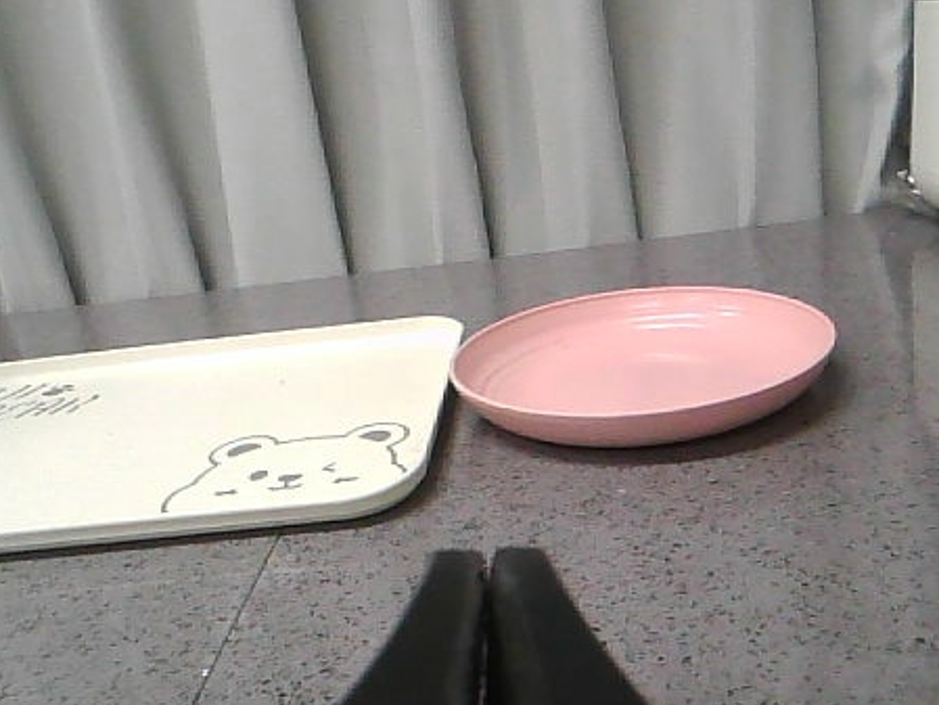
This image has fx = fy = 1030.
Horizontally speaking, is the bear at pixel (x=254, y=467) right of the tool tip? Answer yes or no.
No
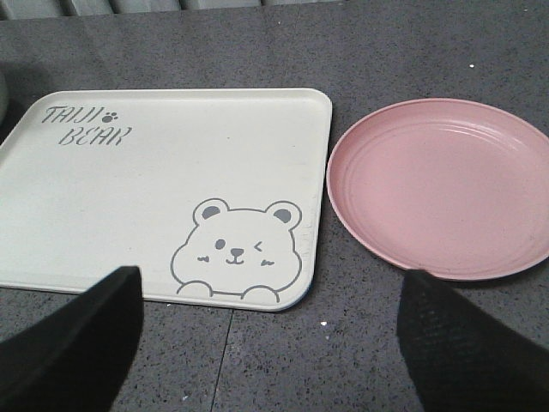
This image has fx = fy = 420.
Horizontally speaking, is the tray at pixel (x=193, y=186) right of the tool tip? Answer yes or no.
No
